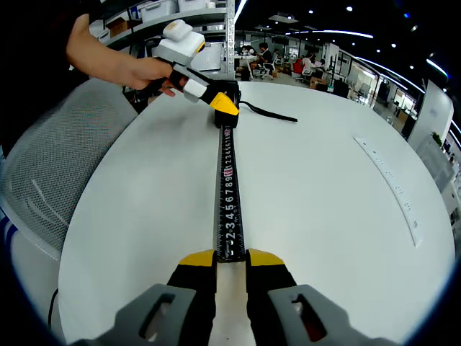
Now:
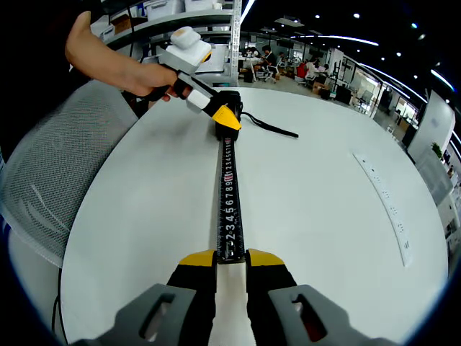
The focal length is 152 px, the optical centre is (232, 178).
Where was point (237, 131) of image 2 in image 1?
[236, 117]
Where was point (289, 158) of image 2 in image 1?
[290, 142]
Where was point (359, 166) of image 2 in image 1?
[360, 149]
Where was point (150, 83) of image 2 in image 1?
[146, 76]
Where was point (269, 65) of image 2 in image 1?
[265, 63]
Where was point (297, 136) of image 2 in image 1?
[297, 121]
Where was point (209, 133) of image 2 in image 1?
[208, 122]
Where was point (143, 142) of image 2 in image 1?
[142, 135]
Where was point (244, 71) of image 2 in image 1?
[241, 69]
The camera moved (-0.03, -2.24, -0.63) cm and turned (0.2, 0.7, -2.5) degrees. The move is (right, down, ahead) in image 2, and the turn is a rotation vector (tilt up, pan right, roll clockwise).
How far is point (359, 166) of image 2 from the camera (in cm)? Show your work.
Match in image 1: (360, 149)
Lens distortion: too large to triangulate
Depth ≈ 26.1 cm
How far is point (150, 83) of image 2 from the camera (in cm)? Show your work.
Match in image 1: (146, 76)
Lens distortion: too large to triangulate
Depth ≈ 19.1 cm
